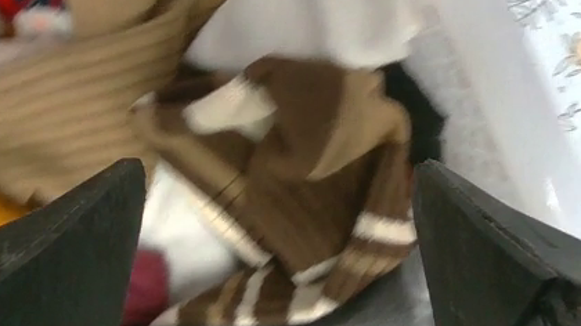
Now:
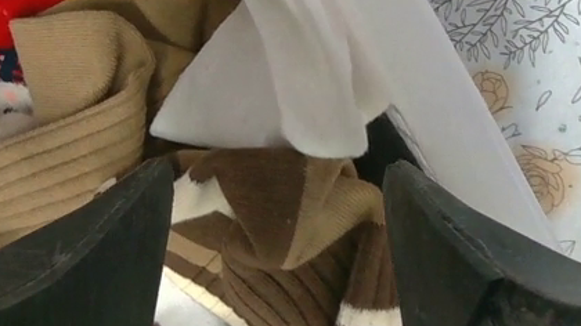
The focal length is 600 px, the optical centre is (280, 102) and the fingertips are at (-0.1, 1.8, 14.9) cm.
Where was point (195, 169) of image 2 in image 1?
[246, 72]
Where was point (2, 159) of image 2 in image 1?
[37, 71]
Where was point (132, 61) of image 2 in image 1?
out of view
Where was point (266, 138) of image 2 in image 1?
[307, 55]
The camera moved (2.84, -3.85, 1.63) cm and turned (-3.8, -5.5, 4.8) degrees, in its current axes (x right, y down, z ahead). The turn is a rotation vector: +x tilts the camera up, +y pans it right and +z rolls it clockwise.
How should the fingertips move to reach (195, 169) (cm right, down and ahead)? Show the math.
Match in image 1: (246, 72)
Lens distortion: small
Corrected for the turn = (246, 72) rotated by (3.8, 5.5, -4.8) degrees = (299, 33)
Shift in y = 33 - 169 = -136 px
Pixels from centre = 33 - 102 = -69 px
Depth = (focal length * move down - pixels from centre * move ahead) / shift = (600 * (-3.85) - (-69) * 1.63) / (-136) = (-2310 - (-112.47)) / (-136) = -2197.53 / (-136) = 16.2 cm
Right of the camera = (x - centre x) * depth / focal length = (195 - 280) * 16.2 / 600 = -2.3 cm
Down from the camera = (y - centre y) * depth / focal length = (169 - 102) * 16.2 / 600 = 1.8 cm
From the fingertips = (right, down, depth) - fingertips = (-2.3, 1.8, 16.2) - (-0.1, 1.8, 14.9) = (-2.2, 0.0, 1.3) cm
Between the fingers? maybe
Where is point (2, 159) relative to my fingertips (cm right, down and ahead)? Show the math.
Match in image 1: (37, 71)
Lens distortion: small
Corrected for the turn = (37, 71) rotated by (3.8, 5.5, -4.8) degrees = (97, 50)
Shift in y = 50 - 159 = -109 px
Pixels from centre = 50 - 102 = -52 px
Depth = (focal length * move down - pixels from centre * move ahead) / shift = (600 * (-3.85) - (-52) * 1.63) / (-109) = (-2310 - (-84.76)) / (-109) = -2225.24 / (-109) = 20.4 cm
Right of the camera = (x - centre x) * depth / focal length = (2 - 280) * 20.4 / 600 = -9.5 cm
Down from the camera = (y - centre y) * depth / focal length = (159 - 102) * 20.4 / 600 = 1.9 cm
From the fingertips = (right, down, depth) - fingertips = (-9.5, 1.9, 20.4) - (-0.1, 1.8, 14.9) = (-9.4, 0.1, 5.5) cm
Between the fingers? no
